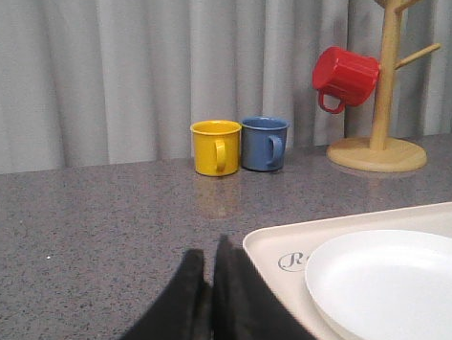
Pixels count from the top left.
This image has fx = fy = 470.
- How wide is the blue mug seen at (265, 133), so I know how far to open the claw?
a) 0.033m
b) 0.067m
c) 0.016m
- b
